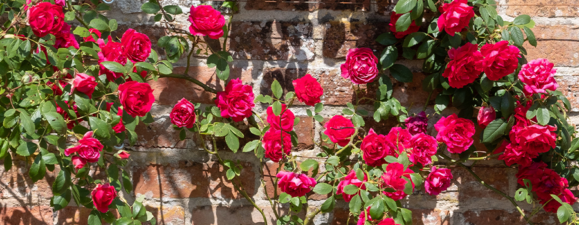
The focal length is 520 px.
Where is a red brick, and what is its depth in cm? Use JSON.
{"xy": [191, 180], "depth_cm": 95.6}
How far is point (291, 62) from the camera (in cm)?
92.1
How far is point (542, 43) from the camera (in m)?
0.920
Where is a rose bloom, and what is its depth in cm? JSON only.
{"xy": [463, 65], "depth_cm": 82.8}
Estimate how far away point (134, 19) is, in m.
0.912
